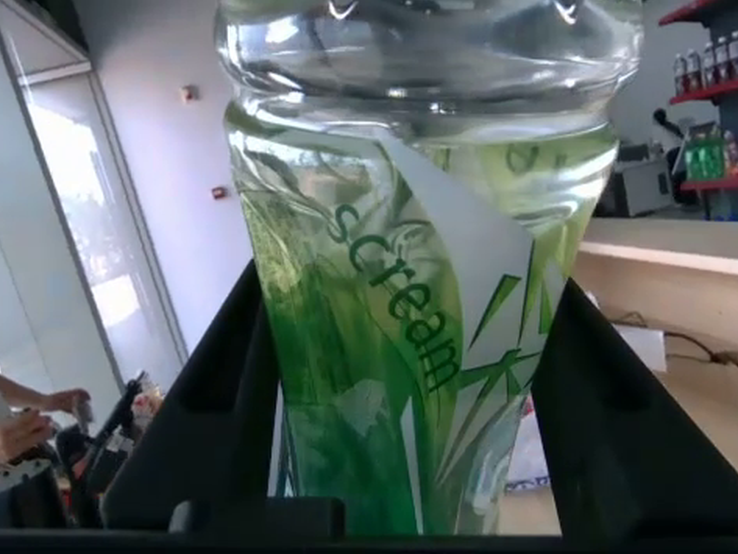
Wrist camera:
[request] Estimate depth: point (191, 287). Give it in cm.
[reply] around 377.1 cm
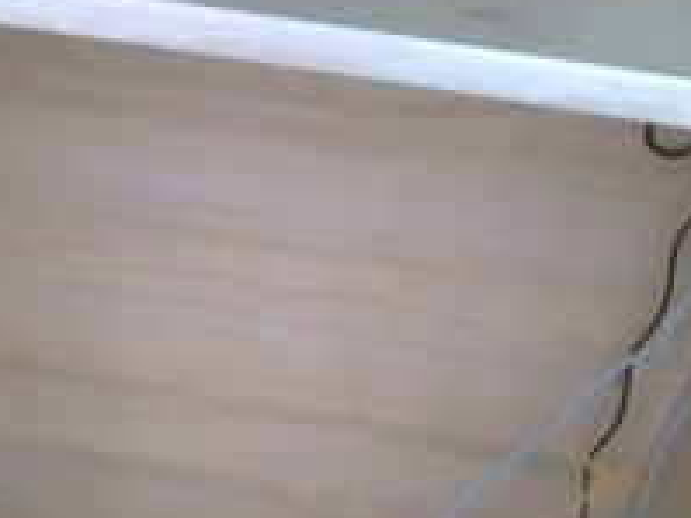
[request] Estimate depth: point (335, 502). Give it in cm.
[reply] around 123.6 cm
